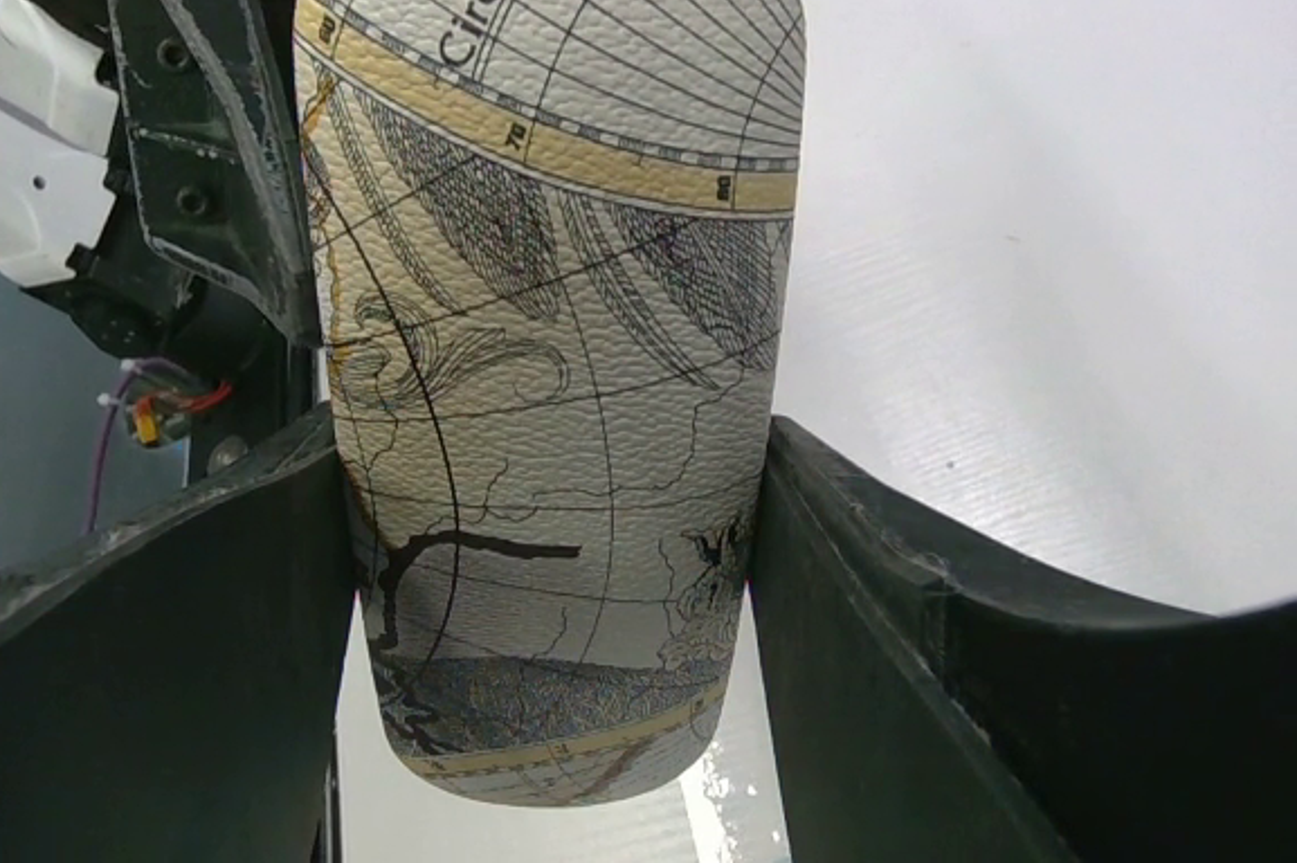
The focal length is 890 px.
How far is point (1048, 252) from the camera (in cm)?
39.1
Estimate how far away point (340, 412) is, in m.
0.113
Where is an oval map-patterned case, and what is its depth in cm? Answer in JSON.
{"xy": [549, 30], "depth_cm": 9.7}
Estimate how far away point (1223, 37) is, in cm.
40.2
